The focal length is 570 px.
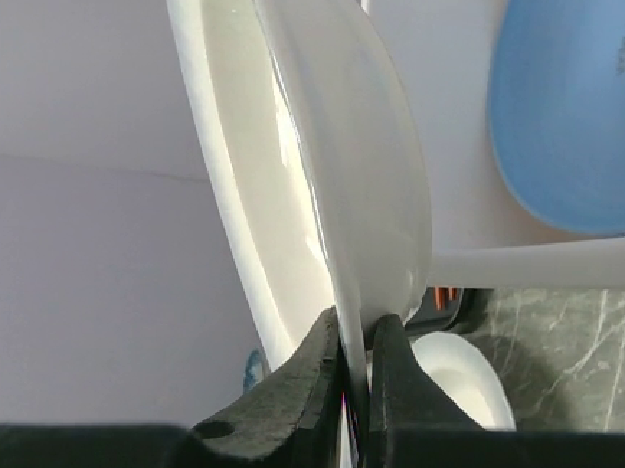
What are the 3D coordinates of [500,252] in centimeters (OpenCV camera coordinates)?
(6.1, 0.6, 17.9)

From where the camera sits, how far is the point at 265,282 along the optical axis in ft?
0.811

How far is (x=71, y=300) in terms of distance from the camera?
926 mm

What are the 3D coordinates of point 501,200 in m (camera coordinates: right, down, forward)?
(0.104, -0.018, 0.303)

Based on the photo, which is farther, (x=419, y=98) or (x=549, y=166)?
(x=419, y=98)

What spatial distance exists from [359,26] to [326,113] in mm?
35

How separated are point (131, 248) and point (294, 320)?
0.795 meters

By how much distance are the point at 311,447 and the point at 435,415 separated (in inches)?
0.82

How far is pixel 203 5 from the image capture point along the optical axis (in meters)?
0.213

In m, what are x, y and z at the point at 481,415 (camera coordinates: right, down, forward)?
(0.125, 0.135, 0.403)

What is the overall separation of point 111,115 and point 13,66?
13.9 cm

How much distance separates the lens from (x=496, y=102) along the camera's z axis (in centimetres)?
30.9

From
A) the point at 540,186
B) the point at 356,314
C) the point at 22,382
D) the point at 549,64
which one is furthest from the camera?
the point at 22,382

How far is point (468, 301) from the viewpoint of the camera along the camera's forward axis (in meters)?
0.453

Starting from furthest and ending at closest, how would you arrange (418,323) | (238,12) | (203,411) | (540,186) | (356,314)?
(203,411) > (418,323) > (540,186) > (238,12) > (356,314)

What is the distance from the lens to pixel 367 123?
0.134 metres

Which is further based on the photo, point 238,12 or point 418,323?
point 418,323

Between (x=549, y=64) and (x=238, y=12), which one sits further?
(x=549, y=64)

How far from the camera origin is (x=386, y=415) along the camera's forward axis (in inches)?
3.07

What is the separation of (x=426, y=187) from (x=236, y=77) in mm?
113

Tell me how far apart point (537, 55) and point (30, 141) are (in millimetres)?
797

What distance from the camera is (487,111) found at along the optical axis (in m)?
0.313

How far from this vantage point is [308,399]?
0.087m
